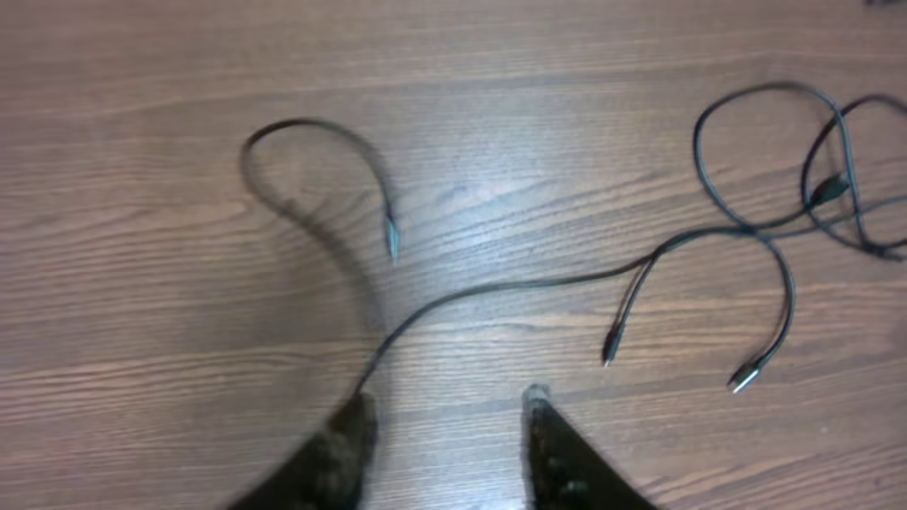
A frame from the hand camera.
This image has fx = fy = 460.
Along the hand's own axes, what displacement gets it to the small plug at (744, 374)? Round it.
0.27 m to the right; 0.22 m down; 0.27 m forward.
